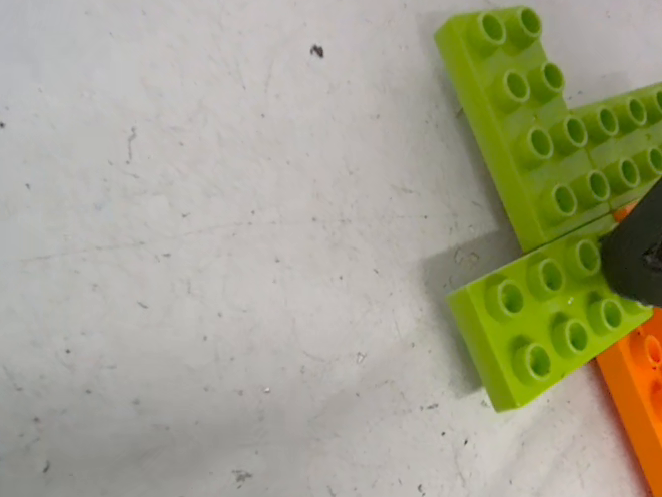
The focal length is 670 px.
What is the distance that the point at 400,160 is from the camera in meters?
0.18

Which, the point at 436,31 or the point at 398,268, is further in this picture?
the point at 436,31

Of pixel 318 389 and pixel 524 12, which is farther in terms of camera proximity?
pixel 524 12

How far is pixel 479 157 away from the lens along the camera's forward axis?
0.20 metres

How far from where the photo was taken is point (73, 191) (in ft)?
0.47

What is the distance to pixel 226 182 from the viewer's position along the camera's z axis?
0.525 ft

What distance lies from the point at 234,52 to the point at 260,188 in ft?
0.11

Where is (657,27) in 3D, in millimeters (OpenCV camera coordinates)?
(134, -83, 266)

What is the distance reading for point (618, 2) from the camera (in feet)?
0.85

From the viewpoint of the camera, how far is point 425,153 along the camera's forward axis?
190mm

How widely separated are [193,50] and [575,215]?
0.11 metres

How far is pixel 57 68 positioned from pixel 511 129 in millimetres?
111

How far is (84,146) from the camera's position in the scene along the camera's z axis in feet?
0.49

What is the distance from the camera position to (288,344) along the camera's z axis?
6.10 inches

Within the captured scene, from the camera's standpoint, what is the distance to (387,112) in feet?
0.62

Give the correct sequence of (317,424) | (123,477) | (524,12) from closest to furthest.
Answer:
1. (123,477)
2. (317,424)
3. (524,12)

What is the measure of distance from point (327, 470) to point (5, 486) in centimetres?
6.2

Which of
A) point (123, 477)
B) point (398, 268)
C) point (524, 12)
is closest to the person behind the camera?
point (123, 477)

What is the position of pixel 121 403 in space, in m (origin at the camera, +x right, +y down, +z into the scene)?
(-0.039, 0.029, 0.136)

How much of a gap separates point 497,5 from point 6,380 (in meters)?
0.18

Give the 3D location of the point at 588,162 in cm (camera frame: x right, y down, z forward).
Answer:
(7.8, -2.4, 19.6)

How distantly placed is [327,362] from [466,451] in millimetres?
44

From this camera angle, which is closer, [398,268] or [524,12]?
[398,268]
